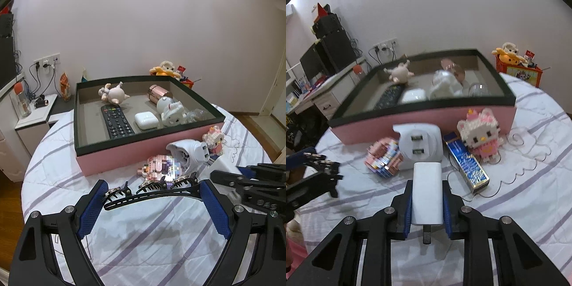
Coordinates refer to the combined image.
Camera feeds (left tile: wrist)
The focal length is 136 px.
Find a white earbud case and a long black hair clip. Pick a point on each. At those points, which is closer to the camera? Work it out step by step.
White earbud case: pixel (146, 119), depth ≈ 25.7 cm
Long black hair clip: pixel (152, 194), depth ≈ 11.0 cm
Compare the depths: 11.0 < 25.7
Answer: long black hair clip
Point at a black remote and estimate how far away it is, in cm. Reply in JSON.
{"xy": [116, 123], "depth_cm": 24.3}
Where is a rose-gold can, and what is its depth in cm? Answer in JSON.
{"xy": [158, 93], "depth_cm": 31.4}
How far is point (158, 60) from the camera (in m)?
1.039
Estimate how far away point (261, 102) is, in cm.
210.0
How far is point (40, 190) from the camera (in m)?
0.143
